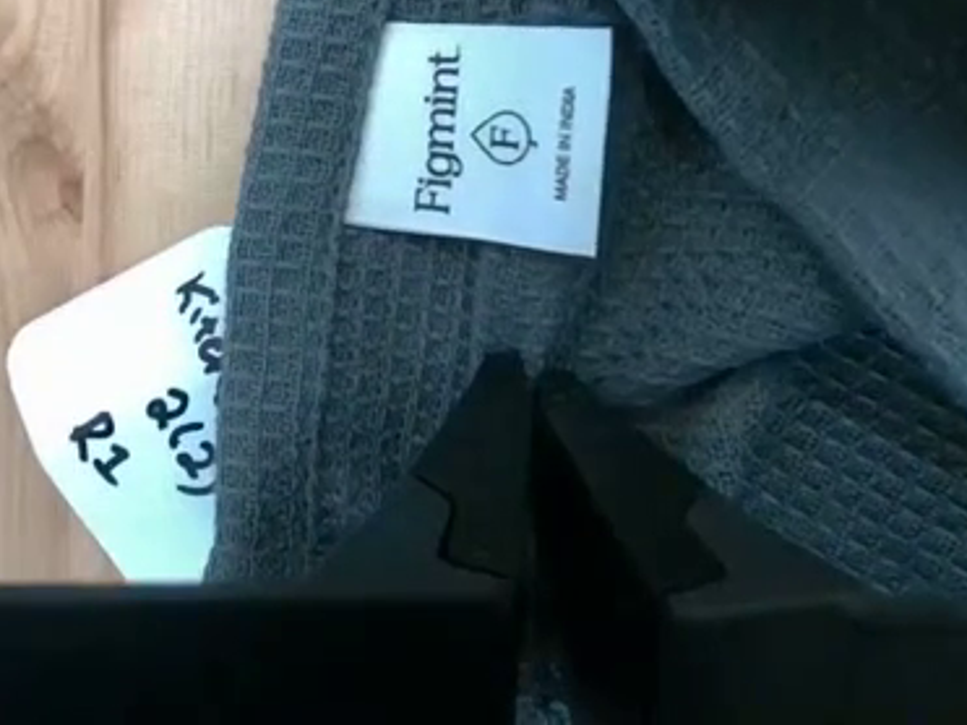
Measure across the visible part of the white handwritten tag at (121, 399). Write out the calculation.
Real span ≈ 2.6 cm
Edges: (14, 394), (215, 404)
Span in pixels = √((215 - 14)² + (404 - 394)²) = 201 px
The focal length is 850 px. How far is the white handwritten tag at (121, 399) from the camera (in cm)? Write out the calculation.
Depth = focal length × real span / span in pixels = 850 × 2.6 / 201 = 11.0 cm
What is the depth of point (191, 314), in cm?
10.9
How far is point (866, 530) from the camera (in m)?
0.102
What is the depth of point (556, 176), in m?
0.106
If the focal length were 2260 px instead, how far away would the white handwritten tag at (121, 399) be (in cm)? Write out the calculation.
Depth = focal length × real span / span in pixels = 2260 × 2.6 / 201 = 29.2 cm
